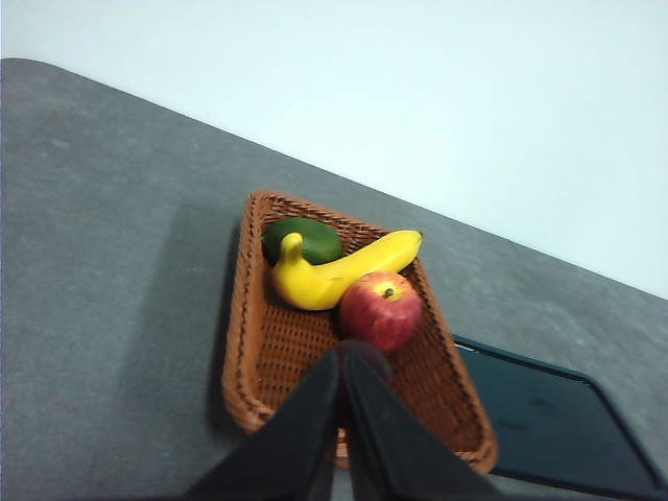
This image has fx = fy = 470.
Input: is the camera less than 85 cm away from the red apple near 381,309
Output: yes
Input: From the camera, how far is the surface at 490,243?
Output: 83.7 cm
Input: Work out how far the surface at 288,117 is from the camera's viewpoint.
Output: 71.7 cm
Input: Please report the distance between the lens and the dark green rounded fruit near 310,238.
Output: 45.9 cm
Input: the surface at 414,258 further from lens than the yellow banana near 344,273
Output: yes
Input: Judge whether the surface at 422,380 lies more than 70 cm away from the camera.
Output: no
